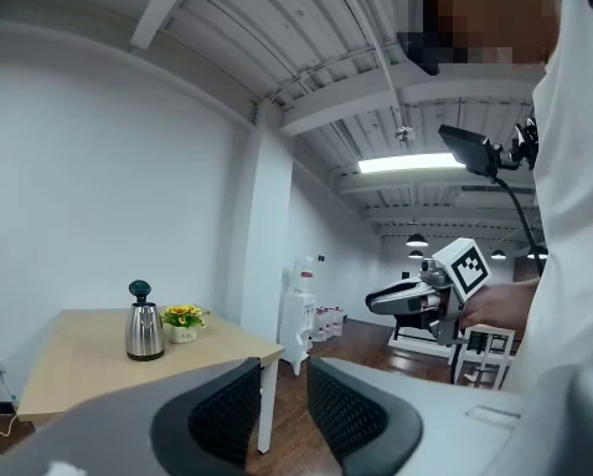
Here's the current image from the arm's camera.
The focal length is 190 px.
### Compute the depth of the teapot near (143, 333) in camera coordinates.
Approx. 0.49 m

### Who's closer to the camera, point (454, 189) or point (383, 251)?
Point (454, 189)

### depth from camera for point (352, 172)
Approx. 3.33 m

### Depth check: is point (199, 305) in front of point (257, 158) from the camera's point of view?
Yes

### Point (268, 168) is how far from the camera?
Approx. 1.85 m

